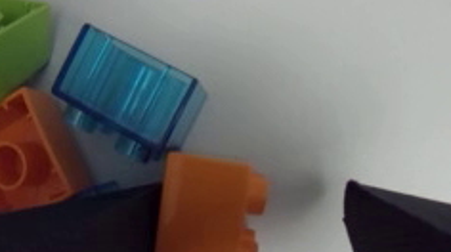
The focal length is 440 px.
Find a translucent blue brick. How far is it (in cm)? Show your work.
Position in the image: (134, 98)
Edges: (109, 131), (147, 56)
Apparent size = √((147 − 109)² + (131 − 56)²) = 84 px
Real size ≈ 1.9 cm
Depth = focal length × real size / apparent size = 440 × 1.9 / 84 = 10.0 cm
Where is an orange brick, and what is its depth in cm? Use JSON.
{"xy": [214, 189], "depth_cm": 9.3}
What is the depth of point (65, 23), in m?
0.128
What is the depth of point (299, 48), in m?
0.131
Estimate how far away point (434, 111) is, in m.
0.131
